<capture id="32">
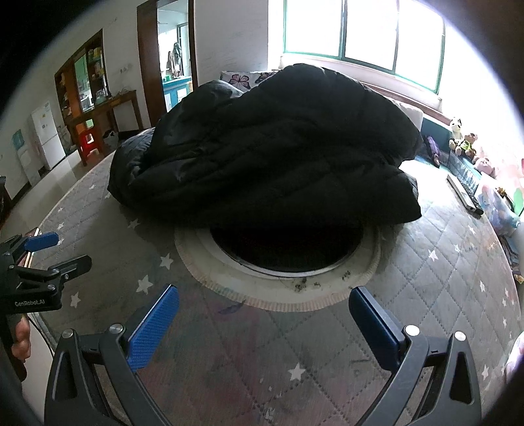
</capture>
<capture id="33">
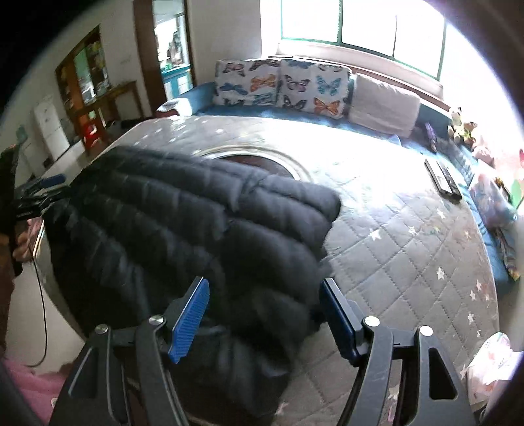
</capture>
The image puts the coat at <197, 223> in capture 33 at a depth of 7 inches.
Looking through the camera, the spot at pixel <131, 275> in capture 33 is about 6 inches away.
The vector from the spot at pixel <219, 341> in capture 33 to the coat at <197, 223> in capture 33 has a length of 4 inches.
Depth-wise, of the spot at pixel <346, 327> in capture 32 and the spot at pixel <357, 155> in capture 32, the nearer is the spot at pixel <346, 327> in capture 32.
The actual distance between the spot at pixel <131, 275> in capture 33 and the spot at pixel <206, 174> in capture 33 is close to 5 inches.
